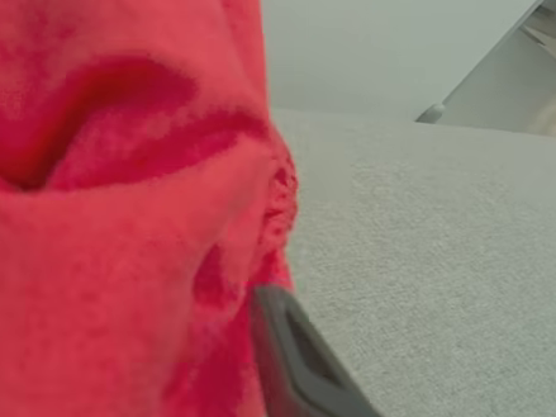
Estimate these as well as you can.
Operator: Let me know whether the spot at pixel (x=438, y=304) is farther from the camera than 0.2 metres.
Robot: yes
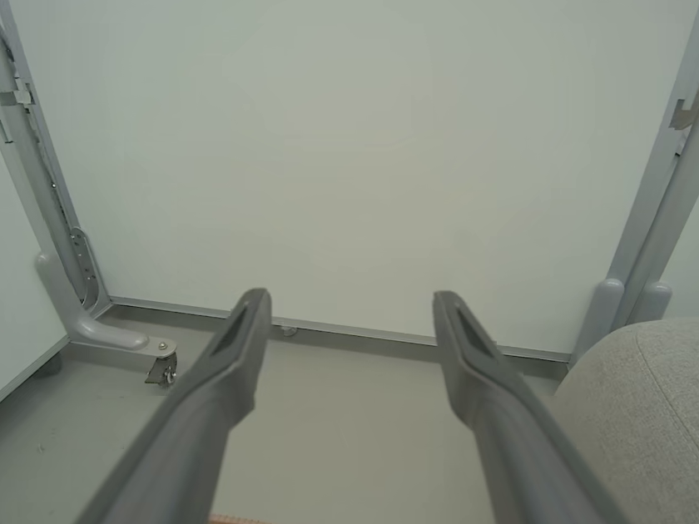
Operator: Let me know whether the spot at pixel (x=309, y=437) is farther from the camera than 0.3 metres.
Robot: yes
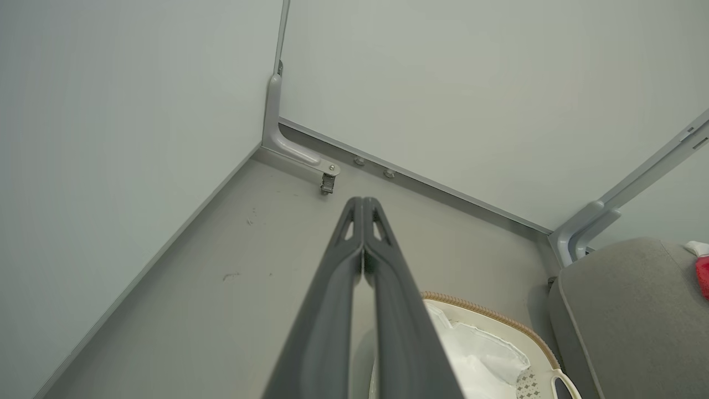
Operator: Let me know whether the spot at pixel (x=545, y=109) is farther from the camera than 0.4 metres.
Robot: yes
